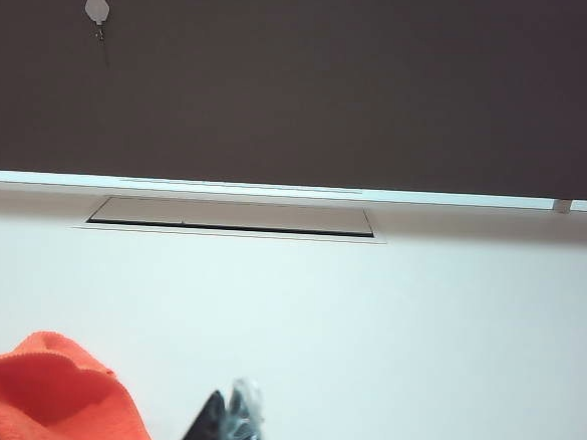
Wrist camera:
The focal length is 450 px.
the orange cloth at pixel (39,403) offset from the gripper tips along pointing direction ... 11.2 cm.
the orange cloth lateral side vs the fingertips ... Left.
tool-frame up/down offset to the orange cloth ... Down by 15.4 cm.
